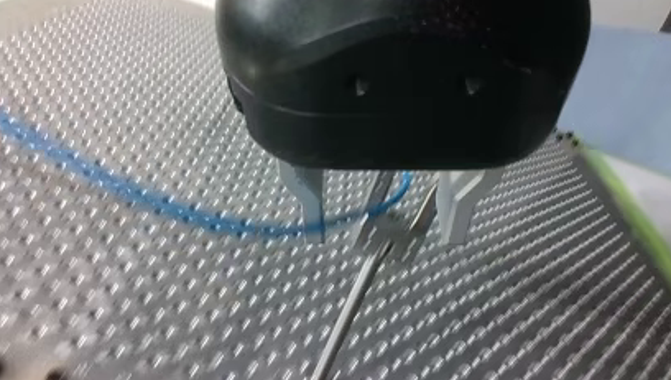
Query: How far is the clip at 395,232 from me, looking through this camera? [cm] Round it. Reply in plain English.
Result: Roughly 22 cm from the viewpoint.
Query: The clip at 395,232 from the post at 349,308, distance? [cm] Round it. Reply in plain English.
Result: Just about 6 cm.
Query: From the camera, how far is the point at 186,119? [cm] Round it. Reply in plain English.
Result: The point at 186,119 sits about 50 cm away.
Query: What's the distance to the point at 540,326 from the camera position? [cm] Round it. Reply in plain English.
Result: Close to 40 cm.
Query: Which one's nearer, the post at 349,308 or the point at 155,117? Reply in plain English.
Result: The post at 349,308 is the nearer one.
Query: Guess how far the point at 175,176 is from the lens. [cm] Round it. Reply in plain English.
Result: 41 cm, roughly.
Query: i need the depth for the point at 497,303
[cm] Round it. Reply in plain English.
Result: Depth: 41 cm.
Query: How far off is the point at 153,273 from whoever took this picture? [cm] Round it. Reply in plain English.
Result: Depth: 32 cm.
